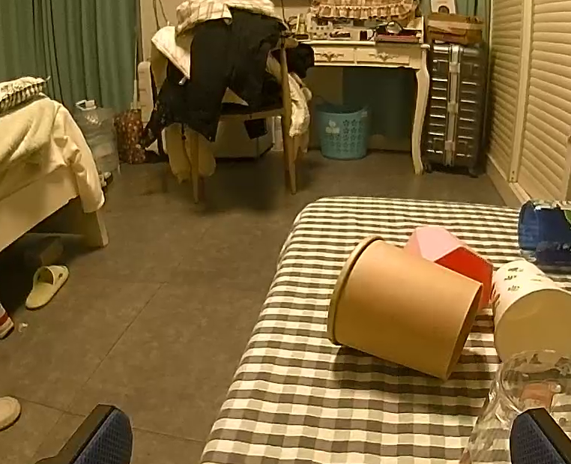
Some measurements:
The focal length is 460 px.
Please verify whether the lens is less than 0.2 m from the spot at pixel (264, 417). (Y/N)

N

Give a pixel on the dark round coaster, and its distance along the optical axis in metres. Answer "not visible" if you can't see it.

not visible

